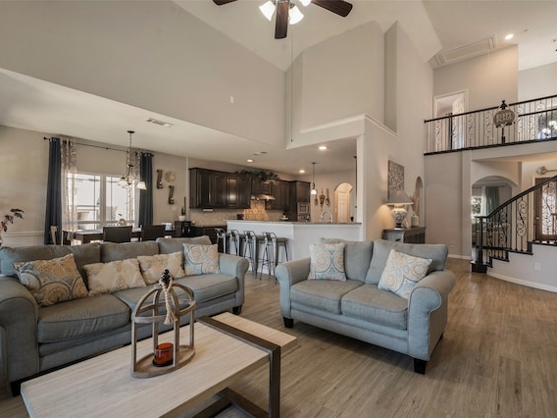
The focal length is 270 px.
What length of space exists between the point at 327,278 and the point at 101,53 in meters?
4.11

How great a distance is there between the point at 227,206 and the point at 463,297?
20.2ft

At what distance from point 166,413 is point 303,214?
30.4 feet

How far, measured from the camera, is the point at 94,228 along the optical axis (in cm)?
602

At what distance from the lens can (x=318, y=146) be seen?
19.8 ft

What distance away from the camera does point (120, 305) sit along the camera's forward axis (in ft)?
8.06

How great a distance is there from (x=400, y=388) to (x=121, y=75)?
4822mm

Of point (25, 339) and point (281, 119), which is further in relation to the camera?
point (281, 119)

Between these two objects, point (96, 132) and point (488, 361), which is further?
point (96, 132)

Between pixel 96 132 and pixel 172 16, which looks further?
pixel 96 132

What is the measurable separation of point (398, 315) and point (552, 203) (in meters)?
10.3

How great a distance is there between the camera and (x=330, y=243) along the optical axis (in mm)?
3366

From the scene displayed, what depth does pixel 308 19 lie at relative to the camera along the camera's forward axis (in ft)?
18.0

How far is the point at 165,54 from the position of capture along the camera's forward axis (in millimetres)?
4288

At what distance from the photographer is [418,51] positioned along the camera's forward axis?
7.15m

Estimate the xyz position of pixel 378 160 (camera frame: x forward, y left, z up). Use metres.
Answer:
(5.24, -1.95, 0.95)

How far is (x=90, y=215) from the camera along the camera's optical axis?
6.04m

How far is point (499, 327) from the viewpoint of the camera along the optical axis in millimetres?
3072

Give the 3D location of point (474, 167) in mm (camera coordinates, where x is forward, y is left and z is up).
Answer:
(7091, -5221, 1112)

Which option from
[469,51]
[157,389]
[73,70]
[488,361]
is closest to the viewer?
[157,389]

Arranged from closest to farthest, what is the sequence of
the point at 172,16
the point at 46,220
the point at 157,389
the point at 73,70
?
the point at 157,389, the point at 73,70, the point at 172,16, the point at 46,220

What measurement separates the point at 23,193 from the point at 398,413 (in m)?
6.66

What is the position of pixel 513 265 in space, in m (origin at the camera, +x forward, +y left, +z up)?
(4.97, -4.40, -1.05)
